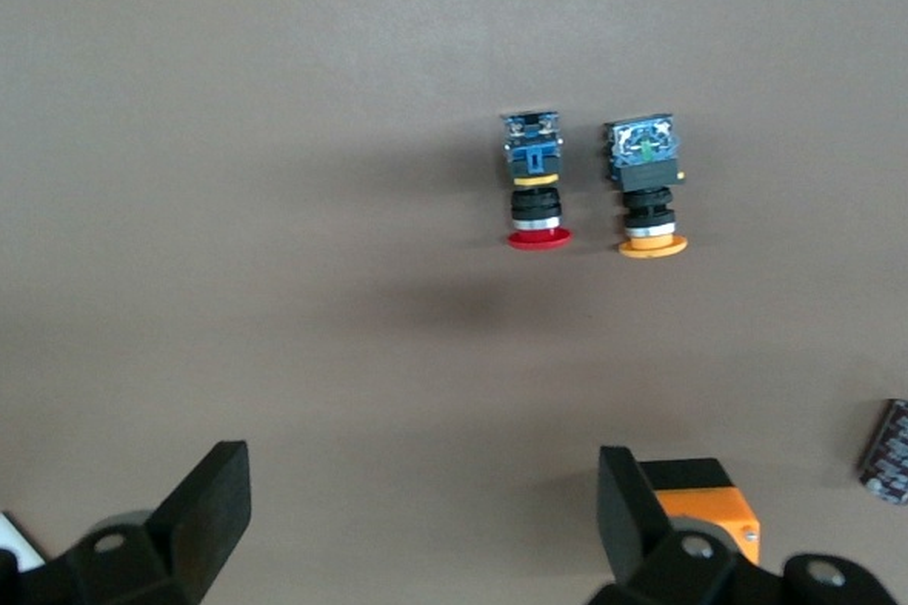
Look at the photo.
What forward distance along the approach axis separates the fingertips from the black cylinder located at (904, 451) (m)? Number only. 0.201
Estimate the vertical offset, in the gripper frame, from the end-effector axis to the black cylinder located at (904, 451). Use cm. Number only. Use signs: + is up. -9.8
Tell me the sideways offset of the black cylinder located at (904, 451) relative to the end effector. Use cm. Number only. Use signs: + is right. 29.2
